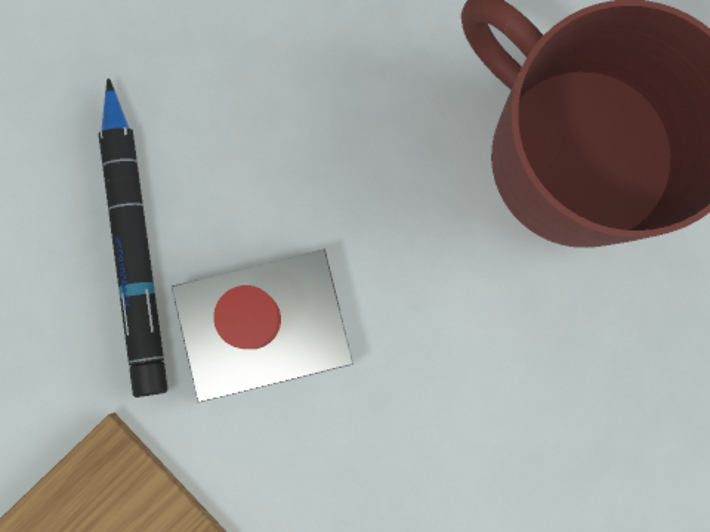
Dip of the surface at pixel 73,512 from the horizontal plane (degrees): 0
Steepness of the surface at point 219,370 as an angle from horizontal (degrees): 0
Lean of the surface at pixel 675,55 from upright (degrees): 3
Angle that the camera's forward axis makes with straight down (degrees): 6
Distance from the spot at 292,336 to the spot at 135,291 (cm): 6.6
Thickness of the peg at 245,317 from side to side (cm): 2.4
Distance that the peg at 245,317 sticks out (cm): 2.5
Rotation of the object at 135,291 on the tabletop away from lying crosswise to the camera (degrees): 81
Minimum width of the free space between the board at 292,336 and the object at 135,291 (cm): 0.8
